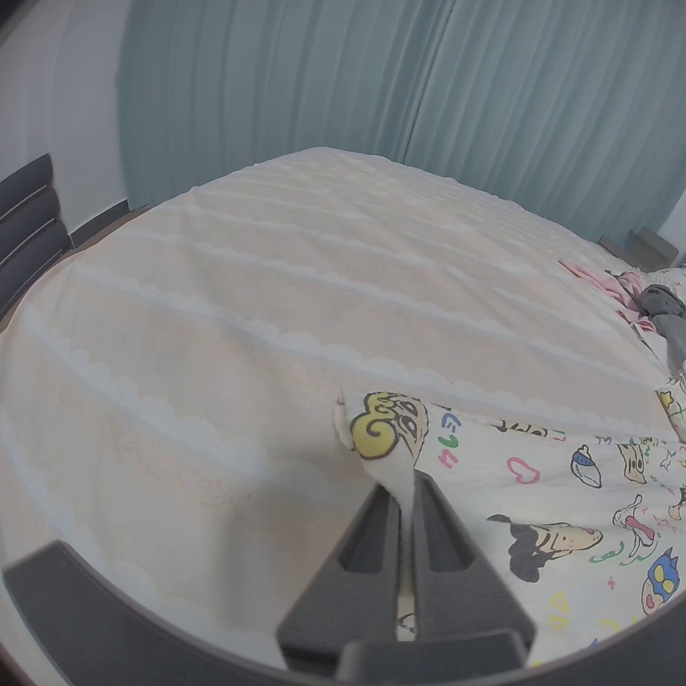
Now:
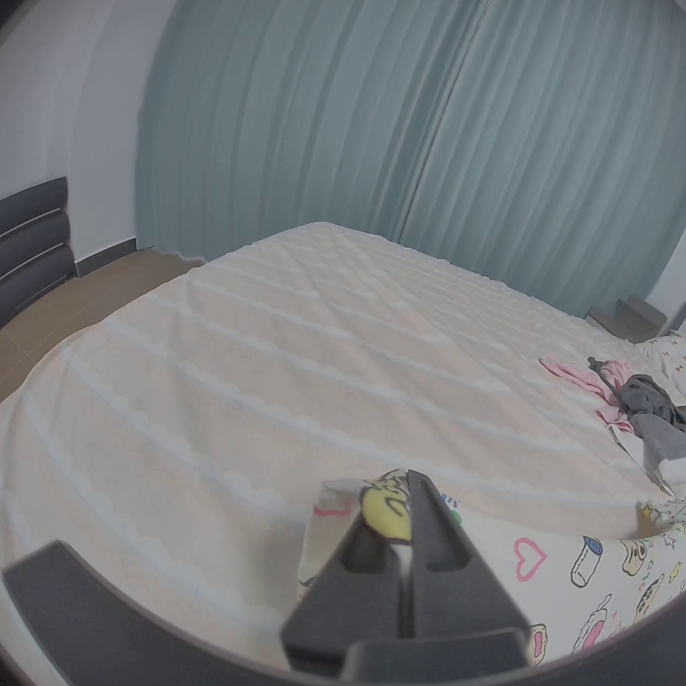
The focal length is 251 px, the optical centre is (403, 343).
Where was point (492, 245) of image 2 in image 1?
[500, 167]
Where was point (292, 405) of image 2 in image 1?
[318, 266]
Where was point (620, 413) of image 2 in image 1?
[640, 315]
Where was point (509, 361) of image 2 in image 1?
[530, 255]
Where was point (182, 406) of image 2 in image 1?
[197, 273]
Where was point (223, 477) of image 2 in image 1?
[244, 325]
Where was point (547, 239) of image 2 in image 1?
[557, 162]
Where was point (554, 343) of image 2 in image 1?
[571, 252]
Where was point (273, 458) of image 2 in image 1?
[301, 306]
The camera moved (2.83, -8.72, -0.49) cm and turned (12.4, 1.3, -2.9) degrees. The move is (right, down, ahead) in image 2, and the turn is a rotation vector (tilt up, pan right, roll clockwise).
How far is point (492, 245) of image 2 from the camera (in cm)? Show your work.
Same point in image 1: (500, 167)
Lens distortion: too large to triangulate
Estimated depth ≈ 115.0 cm
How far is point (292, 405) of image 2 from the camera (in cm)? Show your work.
Same point in image 1: (318, 266)
Lens distortion: too large to triangulate
Estimated depth ≈ 22.9 cm
